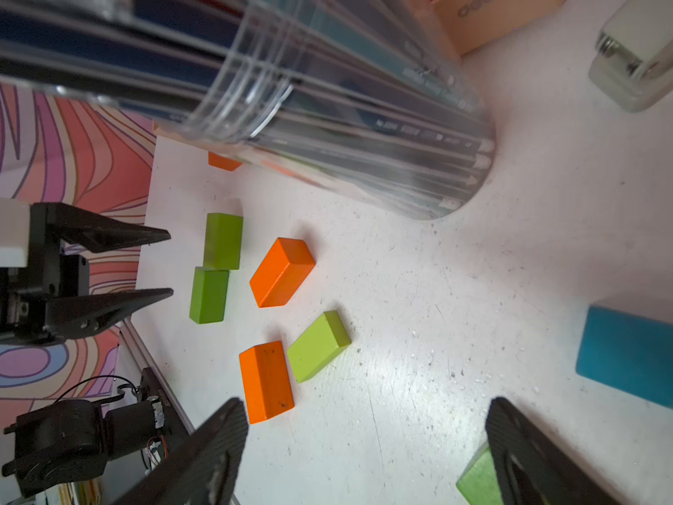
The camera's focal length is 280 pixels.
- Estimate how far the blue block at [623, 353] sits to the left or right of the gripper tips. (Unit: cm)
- Right: 10.7 cm.
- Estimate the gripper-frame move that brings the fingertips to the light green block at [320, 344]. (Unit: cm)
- Left: 4.2 cm / down: 7.7 cm / forward: 11.1 cm.
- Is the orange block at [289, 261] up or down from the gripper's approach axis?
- Down.
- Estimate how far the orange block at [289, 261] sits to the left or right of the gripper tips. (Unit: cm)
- Left: 7.0 cm.
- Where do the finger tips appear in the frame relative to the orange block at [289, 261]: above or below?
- Below.
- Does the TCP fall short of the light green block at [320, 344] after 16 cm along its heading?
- Nope.
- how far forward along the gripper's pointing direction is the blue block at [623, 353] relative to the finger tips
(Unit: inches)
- Approx. 1.1 in.
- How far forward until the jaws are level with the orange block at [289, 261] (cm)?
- Approx. 14.6 cm.
